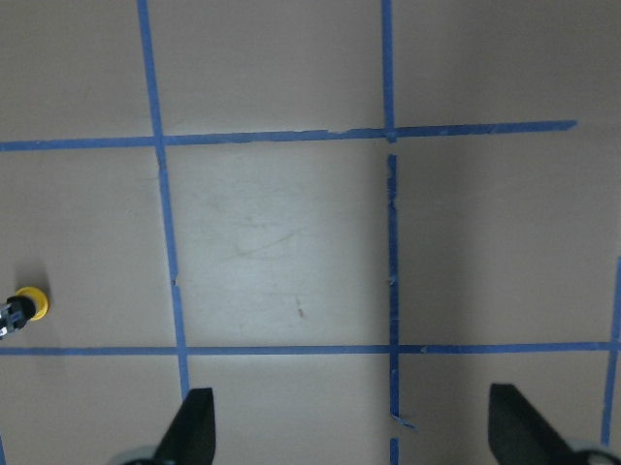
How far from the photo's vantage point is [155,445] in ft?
1.796

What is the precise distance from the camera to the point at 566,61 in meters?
0.441

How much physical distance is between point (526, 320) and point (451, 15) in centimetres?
33.0

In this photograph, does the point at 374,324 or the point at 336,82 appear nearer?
the point at 336,82

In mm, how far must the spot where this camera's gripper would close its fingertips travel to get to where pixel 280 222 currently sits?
336

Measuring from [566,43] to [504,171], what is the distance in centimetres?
13.5

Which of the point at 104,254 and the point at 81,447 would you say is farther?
the point at 81,447

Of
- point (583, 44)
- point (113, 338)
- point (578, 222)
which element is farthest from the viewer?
point (113, 338)

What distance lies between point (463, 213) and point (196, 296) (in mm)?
306

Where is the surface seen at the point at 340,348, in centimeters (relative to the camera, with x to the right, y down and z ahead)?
(3.1, 13.0, 51.2)

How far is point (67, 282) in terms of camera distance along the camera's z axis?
1.670 feet

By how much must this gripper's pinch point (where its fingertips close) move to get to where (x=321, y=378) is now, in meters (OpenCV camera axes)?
(-0.003, 0.109, 0.360)

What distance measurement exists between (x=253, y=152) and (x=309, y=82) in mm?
91

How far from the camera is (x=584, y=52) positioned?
43.8 cm

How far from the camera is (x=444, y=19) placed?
1.437ft

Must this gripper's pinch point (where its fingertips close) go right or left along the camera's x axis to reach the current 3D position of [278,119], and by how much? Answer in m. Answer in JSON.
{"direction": "left", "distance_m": 0.048}

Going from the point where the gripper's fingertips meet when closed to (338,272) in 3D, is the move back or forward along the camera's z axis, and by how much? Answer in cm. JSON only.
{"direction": "forward", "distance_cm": 33.4}

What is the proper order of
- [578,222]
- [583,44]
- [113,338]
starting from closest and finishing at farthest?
[583,44], [578,222], [113,338]

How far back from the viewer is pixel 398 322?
503mm

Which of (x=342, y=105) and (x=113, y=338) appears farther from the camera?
(x=113, y=338)

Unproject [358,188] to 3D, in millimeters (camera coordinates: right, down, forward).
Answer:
(48, -48, 474)

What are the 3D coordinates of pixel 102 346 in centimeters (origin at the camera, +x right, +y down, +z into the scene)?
(-24.5, 13.1, 52.3)

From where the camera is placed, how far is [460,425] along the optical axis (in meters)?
0.526

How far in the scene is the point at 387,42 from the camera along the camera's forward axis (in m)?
0.444

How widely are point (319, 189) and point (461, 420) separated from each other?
1.040ft

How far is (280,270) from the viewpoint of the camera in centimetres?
49.6

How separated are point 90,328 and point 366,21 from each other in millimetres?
450
